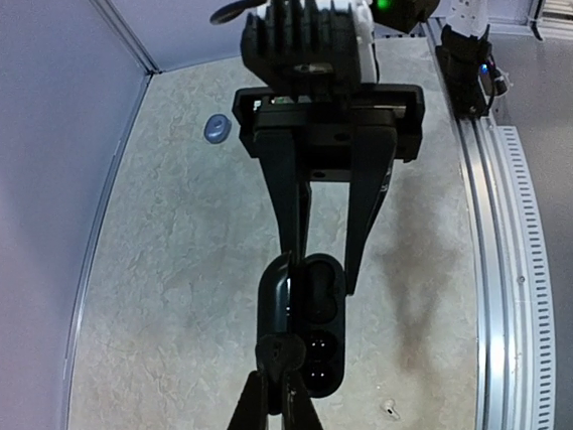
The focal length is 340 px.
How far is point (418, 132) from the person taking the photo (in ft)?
0.55

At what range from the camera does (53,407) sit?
19.90 inches

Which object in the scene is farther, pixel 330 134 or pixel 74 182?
pixel 74 182

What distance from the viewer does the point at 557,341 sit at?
0.37 m

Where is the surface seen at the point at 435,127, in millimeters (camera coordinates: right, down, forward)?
(268, -155, 563)

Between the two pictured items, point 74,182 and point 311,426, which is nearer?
point 311,426

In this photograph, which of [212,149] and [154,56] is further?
[154,56]

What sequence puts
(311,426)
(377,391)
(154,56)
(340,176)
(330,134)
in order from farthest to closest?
(154,56), (377,391), (340,176), (330,134), (311,426)

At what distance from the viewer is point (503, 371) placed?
38.4 centimetres

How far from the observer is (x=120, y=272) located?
601 mm

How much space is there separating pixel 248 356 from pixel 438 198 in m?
0.38

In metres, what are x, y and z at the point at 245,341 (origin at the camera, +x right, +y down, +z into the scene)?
(-0.062, 0.193, 0.496)

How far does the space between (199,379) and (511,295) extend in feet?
1.60

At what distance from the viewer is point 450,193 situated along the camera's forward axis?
1.671ft

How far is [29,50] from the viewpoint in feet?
1.59

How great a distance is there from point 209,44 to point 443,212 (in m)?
0.70

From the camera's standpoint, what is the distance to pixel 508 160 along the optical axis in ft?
1.65

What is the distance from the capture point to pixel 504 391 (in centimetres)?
37.3

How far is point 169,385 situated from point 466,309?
0.47 m

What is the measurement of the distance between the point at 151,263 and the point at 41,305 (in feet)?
0.81

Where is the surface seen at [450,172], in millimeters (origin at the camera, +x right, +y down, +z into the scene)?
(273, -69, 523)

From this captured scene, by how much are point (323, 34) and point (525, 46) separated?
2.639ft

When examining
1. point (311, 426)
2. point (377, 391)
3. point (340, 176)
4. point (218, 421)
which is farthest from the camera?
point (218, 421)
